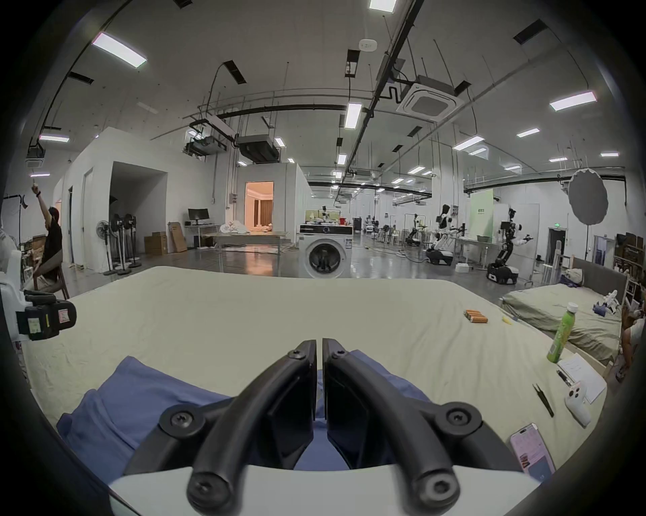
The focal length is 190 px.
So how far away from us is pixel x=258, y=201 in this picture?
Answer:
7.20 m
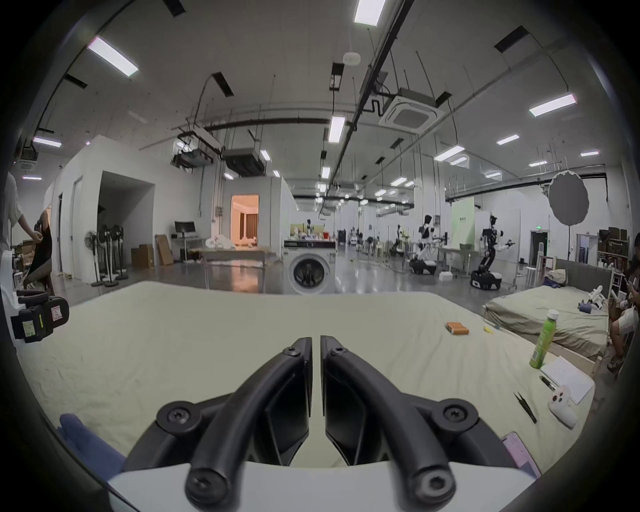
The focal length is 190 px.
So how far away from us is pixel x=406, y=220 in this picture?
Answer:
7.95 m
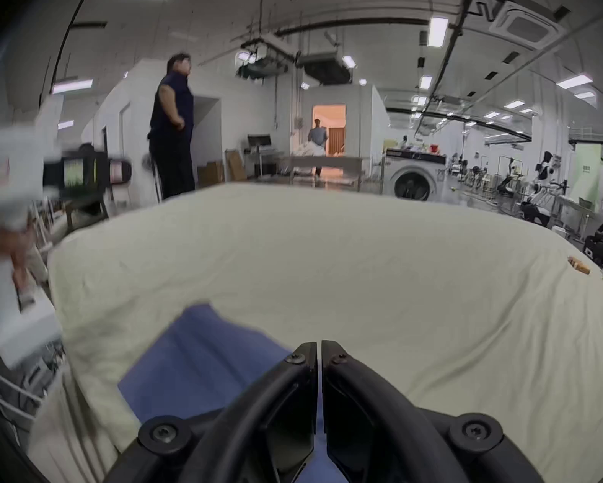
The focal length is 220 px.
So how far away from us is pixel x=256, y=126 in this picture?
Answer:
6.09 m
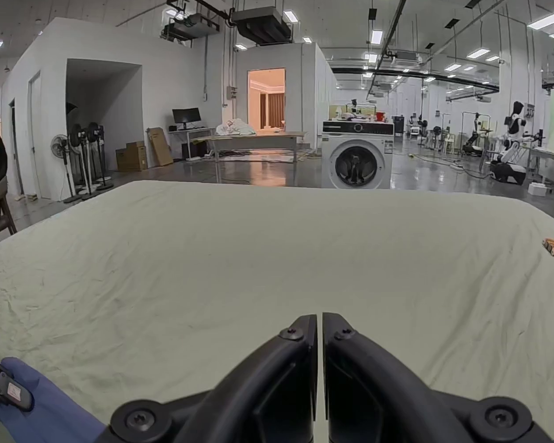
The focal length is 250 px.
So how far away from us is pixel x=270, y=268 in this picture?
Answer:
0.49 m
